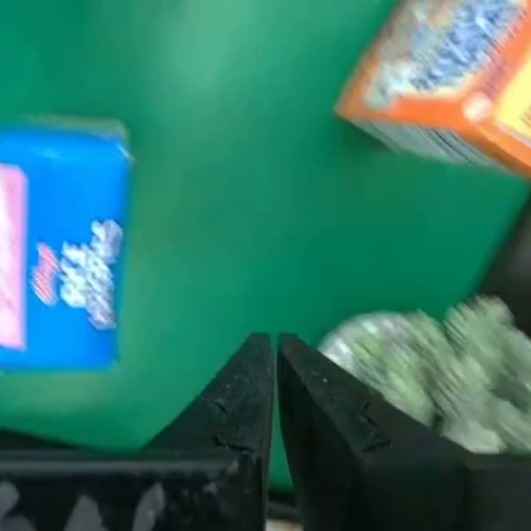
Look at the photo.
Which way should the camera turn, right or left, for the blue cereal box at (52, 162) to still be visible after whatever is at the centre of the current view has left the frame? -> Left
If you pull the blue cereal box at (52, 162) toward the centre of the photo, on which side of it are you, right or left? -> Right
Imagine arms parked at each side of the frame. Which arm, left or right, would need to stretch less to reach the orange box at (490, 80)? -> Right
